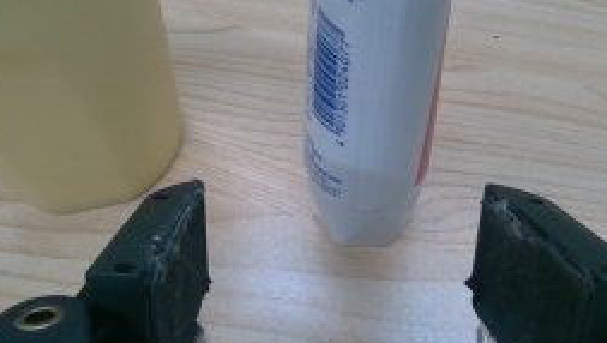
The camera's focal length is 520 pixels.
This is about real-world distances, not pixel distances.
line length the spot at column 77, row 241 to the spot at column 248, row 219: 62mm
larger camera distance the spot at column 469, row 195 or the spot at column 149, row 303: The spot at column 469, row 195
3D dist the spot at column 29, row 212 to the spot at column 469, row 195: 163mm
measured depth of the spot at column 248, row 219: 188mm
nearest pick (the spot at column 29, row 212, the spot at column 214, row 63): The spot at column 29, row 212
